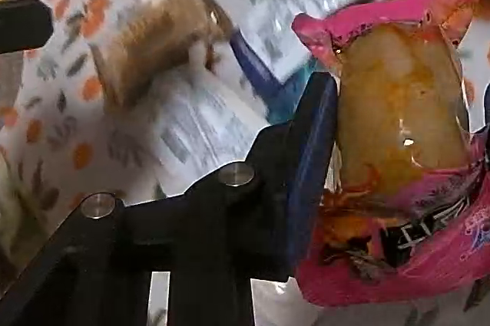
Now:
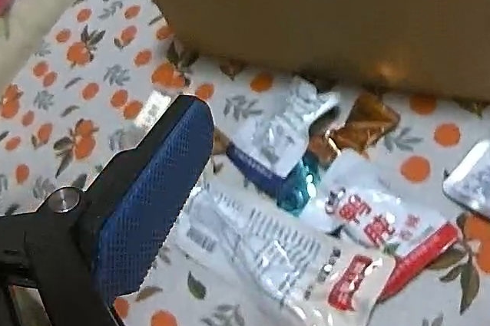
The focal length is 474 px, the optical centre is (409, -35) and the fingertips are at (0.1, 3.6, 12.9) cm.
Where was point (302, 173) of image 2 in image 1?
[304, 78]
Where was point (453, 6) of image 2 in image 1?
out of view
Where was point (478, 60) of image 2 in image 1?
out of view
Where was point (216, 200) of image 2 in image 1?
[199, 99]
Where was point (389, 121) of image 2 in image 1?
[432, 22]
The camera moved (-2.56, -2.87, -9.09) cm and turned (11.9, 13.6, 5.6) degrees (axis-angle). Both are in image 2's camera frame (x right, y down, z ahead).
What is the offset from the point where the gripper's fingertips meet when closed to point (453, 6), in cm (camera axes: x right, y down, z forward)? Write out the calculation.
Same point in image 1: out of view, so can't triangulate
Depth ≈ 27.0 cm
Right of the camera = (x − centre x) × depth ÷ focal length = (453 − 409) × 27.0 ÷ 474 = 2.5 cm
Down from the camera = (y − centre y) × depth ÷ focal length = (6 − (-35)) × 27.0 ÷ 474 = 2.3 cm
Offset = (right, down, depth) − fingertips = (2.5, 2.3, 27.0) − (0.1, 3.6, 12.9) = (2.4, -1.3, 14.1) cm
Would the fingertips close on that exact spot? no
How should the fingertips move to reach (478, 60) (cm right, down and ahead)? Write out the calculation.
Same point in image 1: out of view, so can't triangulate
Depth ≈ 29.8 cm
Right of the camera ≈ 4.5 cm
Down from the camera ≈ 6.1 cm
Offset = (right, down, depth) − fingertips = (4.5, 6.1, 29.8) − (0.1, 3.6, 12.9) = (4.4, 2.5, 16.9) cm
Would the fingertips close on that exact spot? no
